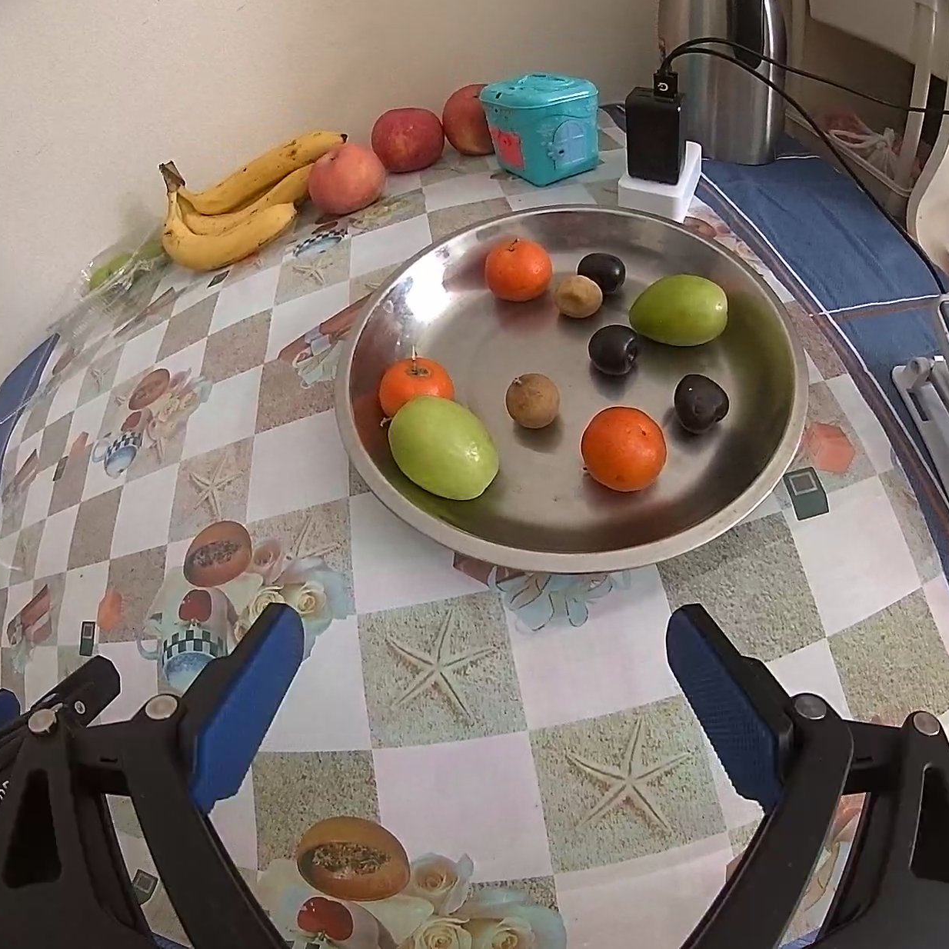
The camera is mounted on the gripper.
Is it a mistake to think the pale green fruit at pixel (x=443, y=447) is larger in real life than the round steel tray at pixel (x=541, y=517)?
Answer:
Yes
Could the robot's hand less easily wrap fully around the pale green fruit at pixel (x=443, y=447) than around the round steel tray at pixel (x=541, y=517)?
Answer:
No
